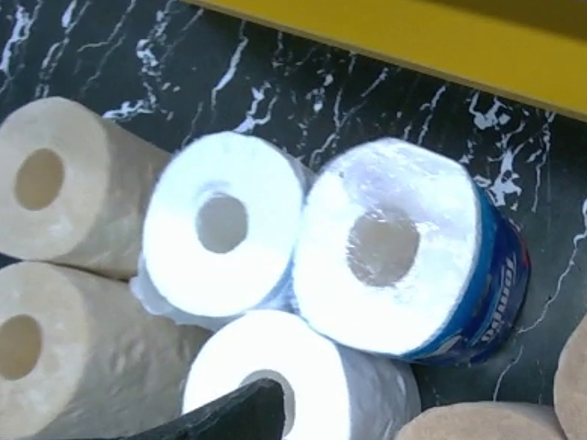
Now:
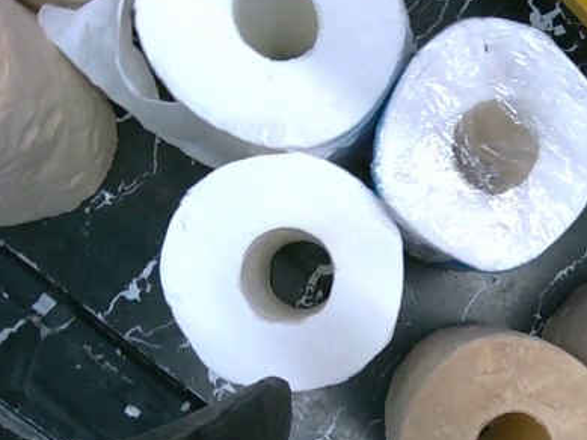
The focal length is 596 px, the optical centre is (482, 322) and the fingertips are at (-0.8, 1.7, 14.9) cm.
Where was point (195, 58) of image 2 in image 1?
[179, 272]
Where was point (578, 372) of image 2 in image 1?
[522, 424]
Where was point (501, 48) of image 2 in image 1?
[356, 169]
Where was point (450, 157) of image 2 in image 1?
[345, 269]
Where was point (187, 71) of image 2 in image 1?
[177, 283]
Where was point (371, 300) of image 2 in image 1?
[323, 406]
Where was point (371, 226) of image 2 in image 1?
[309, 347]
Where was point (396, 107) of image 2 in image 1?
[297, 249]
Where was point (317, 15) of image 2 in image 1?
[246, 209]
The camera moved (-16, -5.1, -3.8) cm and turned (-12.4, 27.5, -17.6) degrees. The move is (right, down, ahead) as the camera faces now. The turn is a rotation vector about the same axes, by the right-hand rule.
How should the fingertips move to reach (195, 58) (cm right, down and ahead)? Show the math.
Same point in image 1: (179, 272)
Lens distortion: small
With the camera's turn undone = (179, 272) rotated by (12.4, -27.5, 17.6) degrees = (-319, -142)
Parallax in x = -319 - 195 = -514 px
Pixels from centre = -319 - 482 = -801 px
Depth = (focal length × move right - pixels from centre × move ahead) / parallax = (596 × (-16) - (-801) × (-3.8)) / (-514) = (-9536 - 3043.8) / (-514) = -12579.8 / (-514) = 24.5 cm
Right of the camera ≈ -12.0 cm
Down from the camera ≈ -11.0 cm
From the fingertips = (right, down, depth) - fingertips = (-12.0, -11.0, 24.5) - (-0.8, 1.7, 14.9) = (-11.2, -12.7, 9.6) cm
Between the fingers? no
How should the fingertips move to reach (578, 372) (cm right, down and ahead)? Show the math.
Same point in image 1: (522, 424)
Lens distortion: small
With the camera's turn undone = (522, 424) rotated by (12.4, -27.5, 17.6) degrees = (210, 258)
Parallax in x = 210 - 578 = -368 px
Pixels from centre = 210 - 482 = -272 px
Depth = (focal length × move right - pixels from centre × move ahead) / parallax = (596 × (-16) - (-272) × (-3.8)) / (-368) = (-9536 - 1033.6) / (-368) = -10569.6 / (-368) = 28.7 cm
Right of the camera = (x - centre x) × depth / focal length = (578 - 482) × 28.7 / 596 = 4.6 cm
Down from the camera = (y - centre y) × depth / focal length = (372 - 322) × 28.7 / 596 = 2.4 cm
From the fingertips = (right, down, depth) - fingertips = (4.6, 2.4, 28.7) - (-0.8, 1.7, 14.9) = (5.4, 0.7, 13.8) cm
Between the fingers? no
